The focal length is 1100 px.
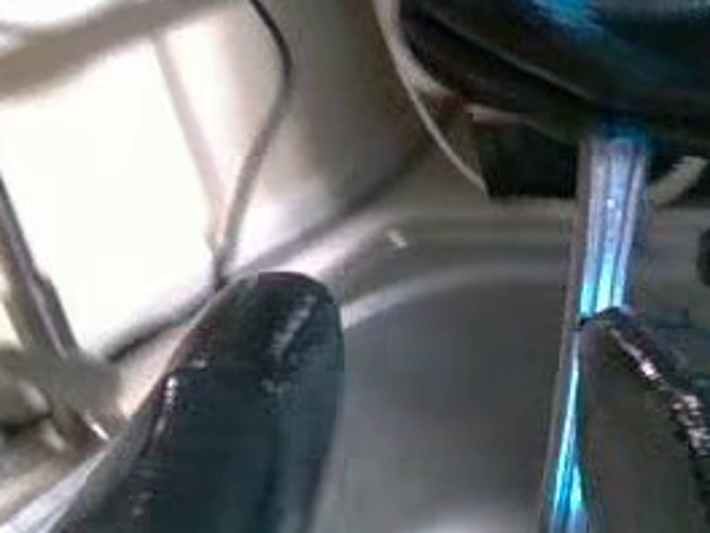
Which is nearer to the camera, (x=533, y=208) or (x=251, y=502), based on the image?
(x=251, y=502)

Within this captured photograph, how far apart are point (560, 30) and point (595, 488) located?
0.195ft

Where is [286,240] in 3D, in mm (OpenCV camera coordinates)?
(-48, -18, 762)

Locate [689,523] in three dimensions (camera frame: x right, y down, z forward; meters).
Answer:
(0.021, 0.016, 0.070)

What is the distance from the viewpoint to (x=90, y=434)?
572 mm

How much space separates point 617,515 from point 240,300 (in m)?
0.04

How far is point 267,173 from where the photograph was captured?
2.511 ft

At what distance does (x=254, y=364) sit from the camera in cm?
8.2

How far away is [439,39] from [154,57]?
56.7 centimetres

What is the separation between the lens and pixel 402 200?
78.3cm

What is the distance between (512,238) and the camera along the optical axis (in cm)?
68.4

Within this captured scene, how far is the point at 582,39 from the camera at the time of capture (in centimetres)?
13.2

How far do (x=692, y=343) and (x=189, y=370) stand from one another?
0.04 meters

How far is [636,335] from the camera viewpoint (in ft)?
0.29

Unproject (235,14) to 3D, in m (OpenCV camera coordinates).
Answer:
(-0.081, -0.169, 0.732)

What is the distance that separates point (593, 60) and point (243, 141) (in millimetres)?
621

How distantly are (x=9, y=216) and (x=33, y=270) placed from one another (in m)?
0.03

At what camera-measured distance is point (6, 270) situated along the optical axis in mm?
545

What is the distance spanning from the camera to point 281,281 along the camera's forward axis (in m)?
0.10
